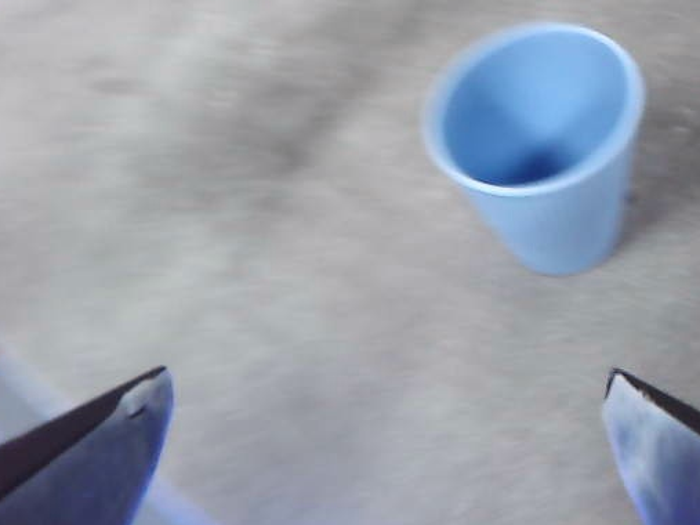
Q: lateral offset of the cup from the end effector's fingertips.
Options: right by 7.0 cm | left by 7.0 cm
right by 7.0 cm
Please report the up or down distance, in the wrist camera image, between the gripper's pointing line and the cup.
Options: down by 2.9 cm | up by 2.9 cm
up by 2.9 cm
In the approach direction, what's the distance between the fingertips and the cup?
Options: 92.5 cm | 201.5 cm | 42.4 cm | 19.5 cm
19.5 cm
